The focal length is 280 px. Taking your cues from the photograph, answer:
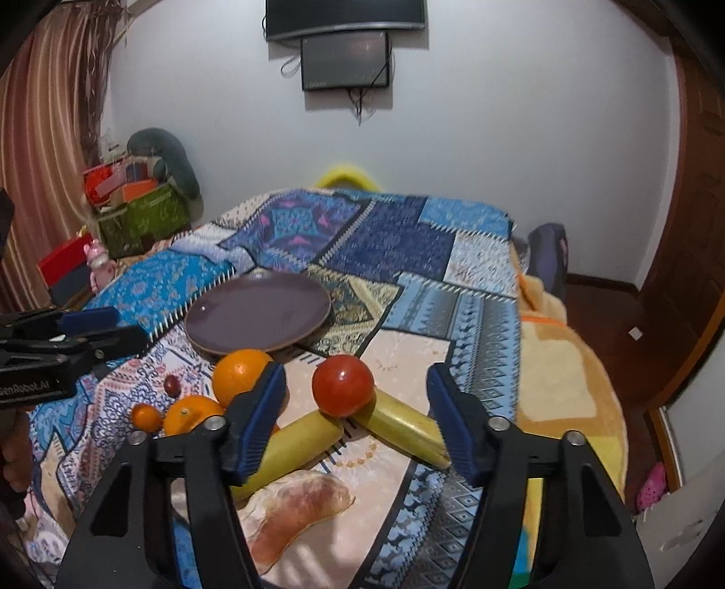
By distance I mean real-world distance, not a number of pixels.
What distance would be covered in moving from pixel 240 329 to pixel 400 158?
1173mm

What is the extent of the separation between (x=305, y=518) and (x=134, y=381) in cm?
25.2

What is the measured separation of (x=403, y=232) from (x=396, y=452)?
411 mm

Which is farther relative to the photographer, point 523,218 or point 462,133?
point 523,218

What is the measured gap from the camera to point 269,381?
0.099m

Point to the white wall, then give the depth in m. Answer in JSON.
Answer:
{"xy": [498, 135], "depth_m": 1.022}

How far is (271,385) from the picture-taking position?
0.098 m

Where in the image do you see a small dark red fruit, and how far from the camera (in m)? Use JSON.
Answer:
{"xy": [171, 384], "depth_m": 0.247}

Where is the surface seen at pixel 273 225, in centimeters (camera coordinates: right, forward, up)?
(-16.3, 53.7, 15.1)

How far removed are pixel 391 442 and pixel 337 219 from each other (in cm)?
46.5

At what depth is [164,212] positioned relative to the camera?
1.264m

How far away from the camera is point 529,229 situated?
126.5 centimetres

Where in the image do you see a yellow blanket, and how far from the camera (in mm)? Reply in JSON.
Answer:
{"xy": [566, 362], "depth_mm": 264}

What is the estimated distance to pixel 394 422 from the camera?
0.683 ft

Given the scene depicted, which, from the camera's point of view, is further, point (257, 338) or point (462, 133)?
point (462, 133)

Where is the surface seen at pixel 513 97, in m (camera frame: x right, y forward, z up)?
(0.740, 0.886, 0.946)

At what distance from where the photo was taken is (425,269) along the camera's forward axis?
1.473 feet

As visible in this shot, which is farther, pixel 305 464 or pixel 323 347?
pixel 323 347

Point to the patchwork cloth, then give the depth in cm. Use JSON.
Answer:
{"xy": [399, 253], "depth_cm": 48.7}

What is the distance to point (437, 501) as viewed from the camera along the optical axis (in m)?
0.173

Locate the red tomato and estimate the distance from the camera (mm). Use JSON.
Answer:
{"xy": [344, 385], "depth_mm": 195}

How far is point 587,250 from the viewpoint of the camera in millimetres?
1235
